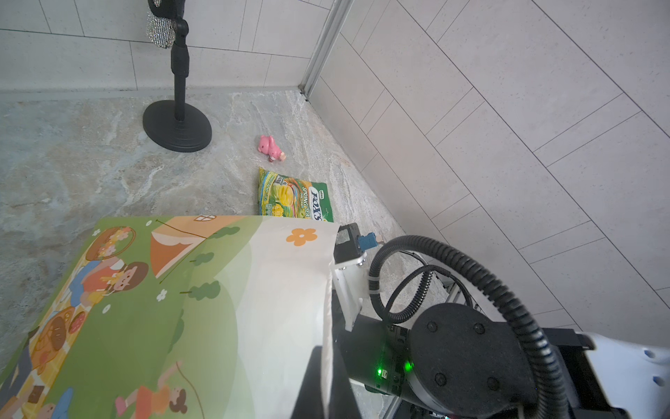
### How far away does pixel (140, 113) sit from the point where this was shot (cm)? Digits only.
43.7

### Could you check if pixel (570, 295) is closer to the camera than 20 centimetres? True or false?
False.

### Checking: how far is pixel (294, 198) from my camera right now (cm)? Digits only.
50.9

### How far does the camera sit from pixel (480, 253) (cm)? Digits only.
59.0

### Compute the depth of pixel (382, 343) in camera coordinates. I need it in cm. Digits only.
21.0

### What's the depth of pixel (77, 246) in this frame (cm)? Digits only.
30.7

